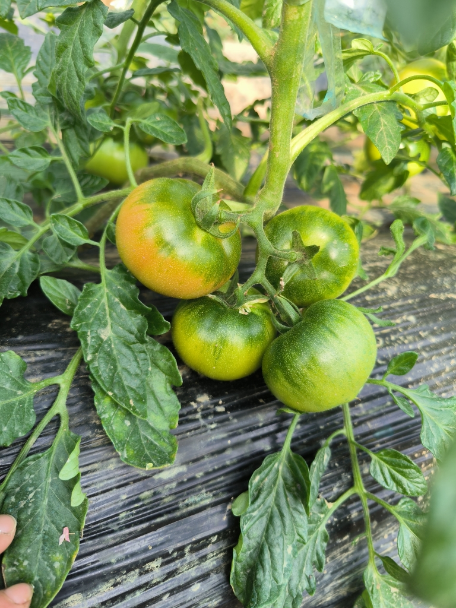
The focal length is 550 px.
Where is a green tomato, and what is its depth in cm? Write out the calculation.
Pixel: (321, 358)
Endpoints: (277, 398), (364, 317)
Apparent size = sqrt((364 - 277)^2 + (398 - 317)^2) = 119 px
True size: about 6.7 cm
Distance = focal length * true size / apparent size = 550 * 6.7 / 119 = 31.0 cm
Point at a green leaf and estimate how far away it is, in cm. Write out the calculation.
Pixel: (116, 338)
Endpoints: (104, 271), (133, 413)
Apparent size = sqrt((133 - 104)^2 + (413 - 271)^2) = 145 px
True size: about 8.1 cm
Distance = focal length * true size / apparent size = 550 * 8.1 / 145 = 30.7 cm
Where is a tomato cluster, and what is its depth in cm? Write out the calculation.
Pixel: (251, 325)
Endpoints: (122, 208), (370, 373)
Apparent size = sqrt((370 - 122)^2 + (373 - 208)^2) = 298 px
True size: about 16.9 cm
Distance = focal length * true size / apparent size = 550 * 16.9 / 298 = 31.2 cm
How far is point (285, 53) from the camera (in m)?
0.27
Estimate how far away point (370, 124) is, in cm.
33.1
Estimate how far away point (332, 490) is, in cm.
35.4
